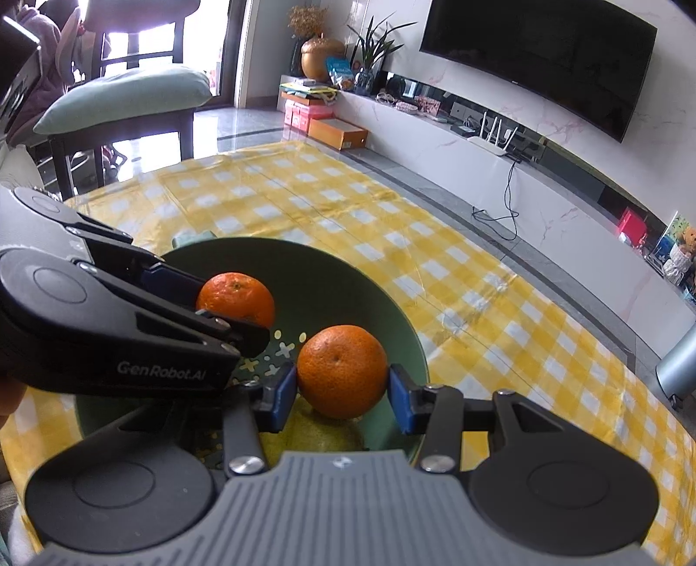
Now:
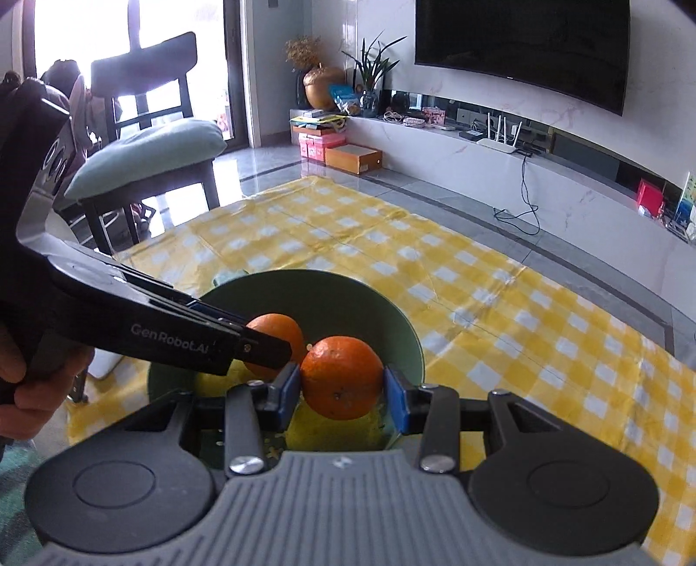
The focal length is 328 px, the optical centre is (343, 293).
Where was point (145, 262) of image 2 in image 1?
[102, 210]
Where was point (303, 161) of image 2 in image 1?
[285, 129]
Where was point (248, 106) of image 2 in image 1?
[240, 64]
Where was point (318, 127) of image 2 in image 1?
[307, 97]
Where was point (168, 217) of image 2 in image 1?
[138, 166]
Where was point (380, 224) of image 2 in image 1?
[367, 203]
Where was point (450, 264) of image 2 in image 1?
[440, 258]
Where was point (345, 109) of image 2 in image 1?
[338, 83]
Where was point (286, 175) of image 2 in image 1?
[266, 139]
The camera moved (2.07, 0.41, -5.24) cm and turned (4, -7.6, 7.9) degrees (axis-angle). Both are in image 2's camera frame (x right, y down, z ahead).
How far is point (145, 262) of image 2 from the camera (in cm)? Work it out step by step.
In image 1: (102, 210)
Lens distortion: too large to triangulate
Depth ~ 44.7 cm
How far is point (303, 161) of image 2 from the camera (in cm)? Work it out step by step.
In image 1: (285, 129)
Lens distortion: too large to triangulate
Depth ~ 209.9 cm
